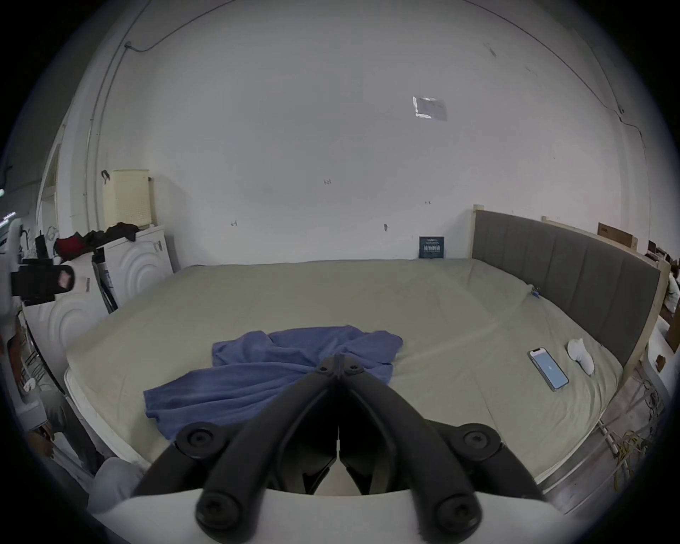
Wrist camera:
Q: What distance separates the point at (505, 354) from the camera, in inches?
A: 14.6in.
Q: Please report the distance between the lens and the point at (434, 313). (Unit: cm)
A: 58.9cm.
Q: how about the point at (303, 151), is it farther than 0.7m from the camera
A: Yes.
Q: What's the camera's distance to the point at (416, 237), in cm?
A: 124.1cm.
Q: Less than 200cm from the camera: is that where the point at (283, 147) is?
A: Yes.
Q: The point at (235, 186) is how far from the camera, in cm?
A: 108.9cm.
